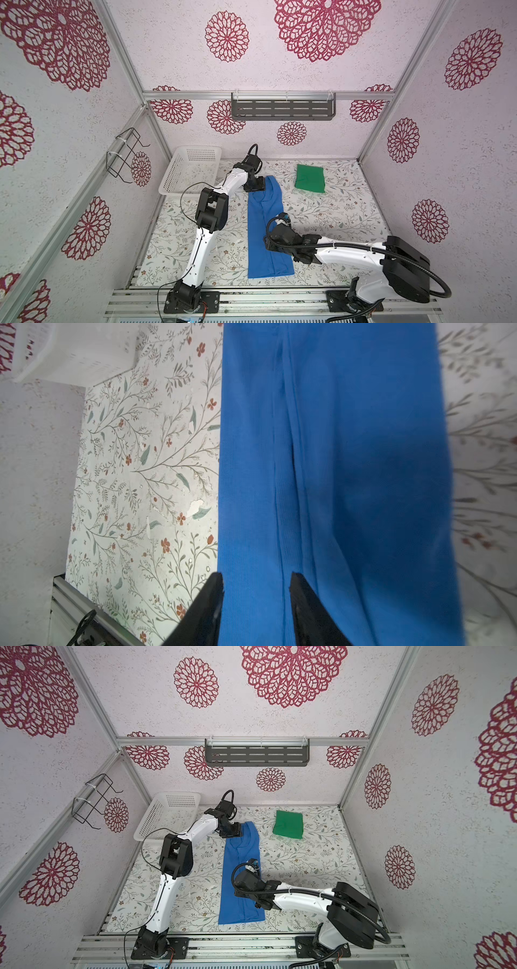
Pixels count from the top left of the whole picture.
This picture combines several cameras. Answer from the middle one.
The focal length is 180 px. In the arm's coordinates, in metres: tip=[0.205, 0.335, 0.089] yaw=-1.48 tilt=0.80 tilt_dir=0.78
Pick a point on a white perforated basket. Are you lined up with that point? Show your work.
White perforated basket: at (75, 350)
Going straight down, the gripper lands at: (298, 553)
Error right in the picture ≈ -0.283 m
Error up in the picture ≈ 0.237 m
Picture right, in the arm's axes = (cos(yaw), sin(yaw)) = (cos(-1.48), sin(-1.48)) = (0.091, -0.996)
Picture up, in the arm's axes = (-sin(yaw), cos(yaw)) = (0.996, 0.091)
Move = error right * picture right + error up * picture up = -0.283 * (0.091, -0.996) + 0.237 * (0.996, 0.091) = (0.210, 0.303) m
Goal = tip + move = (0.205, 0.335) + (0.210, 0.303) = (0.415, 0.638) m
Distance to move = sqrt(0.210^2 + 0.303^2) = 0.369 m
Lined up (within 0.02 m)? 0.369 >= 0.02, so no
